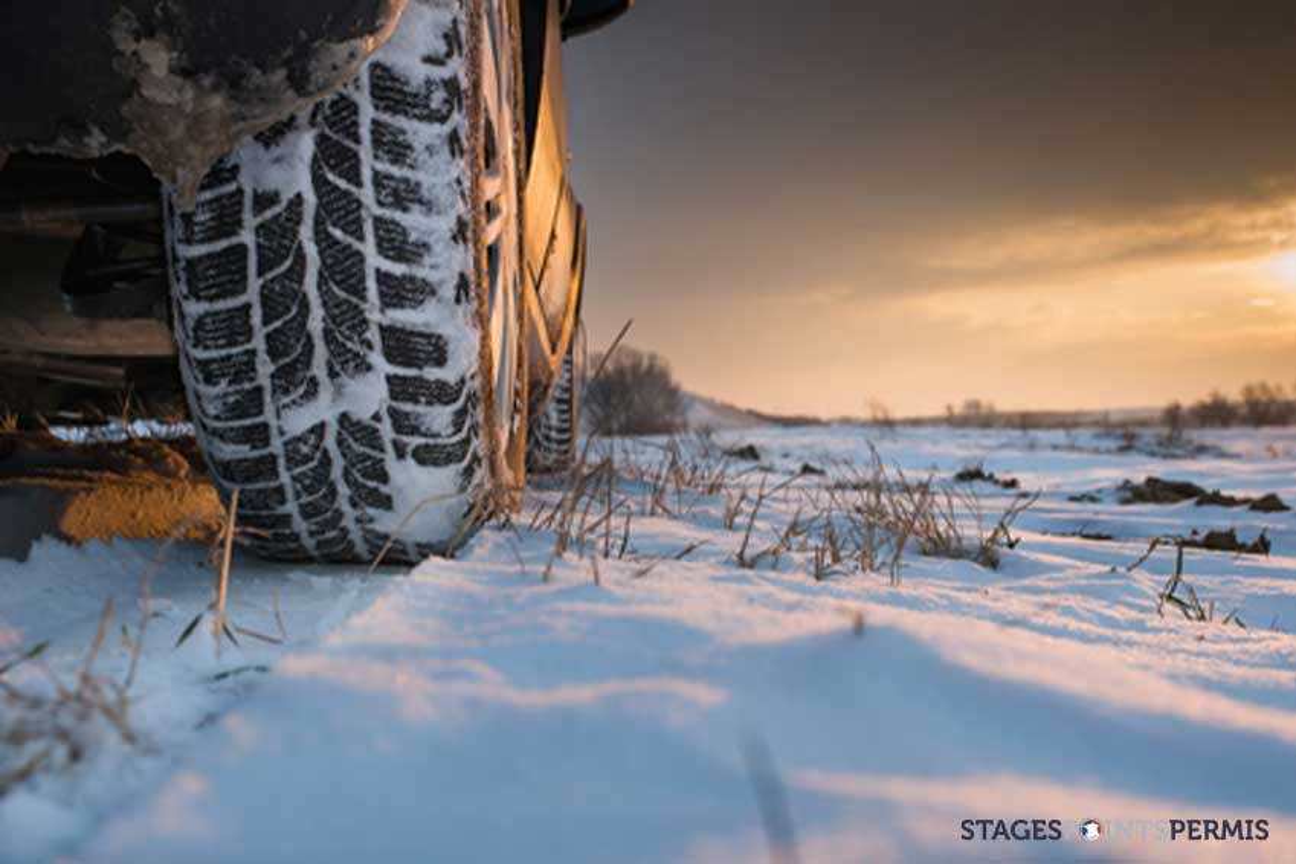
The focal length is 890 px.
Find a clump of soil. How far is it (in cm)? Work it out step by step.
Position in the image: (1196, 495)
Opposite edges: (1119, 487), (1290, 509)
Size in pixels = √((1290 - 1119)² + (509 - 487)²) = 172 px
True size ≈ 47.8 cm
Depth = focal length × true size / size in pixels = 890 × 47.8 / 172 = 247.3 cm
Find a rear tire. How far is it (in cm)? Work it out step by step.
Position in the image: (559, 420)
Opposite edges: (544, 473), (579, 328)
Size in pixels = √((579 - 544)² + (473 - 328)²) = 149 px
True size ≈ 42.1 cm
Depth = focal length × true size / size in pixels = 890 × 42.1 / 149 = 251.5 cm
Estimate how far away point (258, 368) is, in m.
1.036
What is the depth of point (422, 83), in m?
1.017
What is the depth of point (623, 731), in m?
0.710
